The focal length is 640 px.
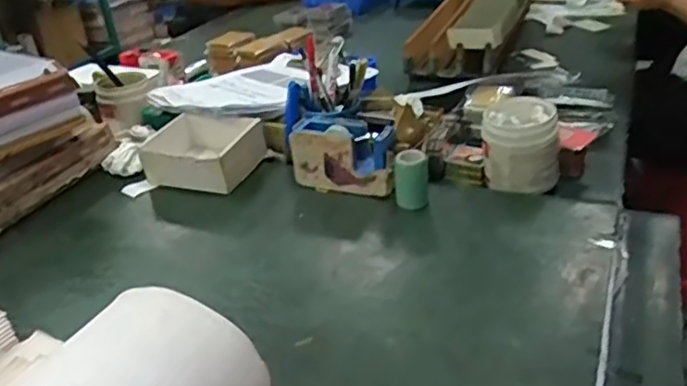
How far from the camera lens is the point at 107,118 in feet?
3.529

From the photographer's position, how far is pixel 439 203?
809mm

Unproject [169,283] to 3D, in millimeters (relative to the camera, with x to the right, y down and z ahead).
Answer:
(-185, 97, 682)

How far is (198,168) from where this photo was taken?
845mm

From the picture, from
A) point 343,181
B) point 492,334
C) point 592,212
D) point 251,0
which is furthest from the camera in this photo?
point 251,0

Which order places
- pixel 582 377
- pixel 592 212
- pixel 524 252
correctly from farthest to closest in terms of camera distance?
pixel 592 212, pixel 524 252, pixel 582 377

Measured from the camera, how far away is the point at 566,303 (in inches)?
24.28

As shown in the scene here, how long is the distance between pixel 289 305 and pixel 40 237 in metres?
0.374

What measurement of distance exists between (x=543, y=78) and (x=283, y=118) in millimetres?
441

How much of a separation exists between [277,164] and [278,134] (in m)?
0.059

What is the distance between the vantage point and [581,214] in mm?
745

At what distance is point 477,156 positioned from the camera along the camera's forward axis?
886 mm

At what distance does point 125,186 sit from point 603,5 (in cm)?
111.5

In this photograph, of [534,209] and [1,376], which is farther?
[534,209]

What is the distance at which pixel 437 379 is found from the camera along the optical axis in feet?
1.797

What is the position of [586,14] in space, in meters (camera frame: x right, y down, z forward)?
(0.546, -0.401, 1.442)

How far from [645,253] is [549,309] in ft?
0.491

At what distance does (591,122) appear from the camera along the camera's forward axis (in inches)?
37.17

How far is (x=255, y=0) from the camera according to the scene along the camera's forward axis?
1833 mm

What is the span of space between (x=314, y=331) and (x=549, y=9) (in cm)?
114.3

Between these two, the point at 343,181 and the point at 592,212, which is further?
the point at 343,181

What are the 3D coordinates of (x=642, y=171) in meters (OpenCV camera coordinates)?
(0.675, -0.048, 1.452)

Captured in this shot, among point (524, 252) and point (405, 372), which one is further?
point (524, 252)
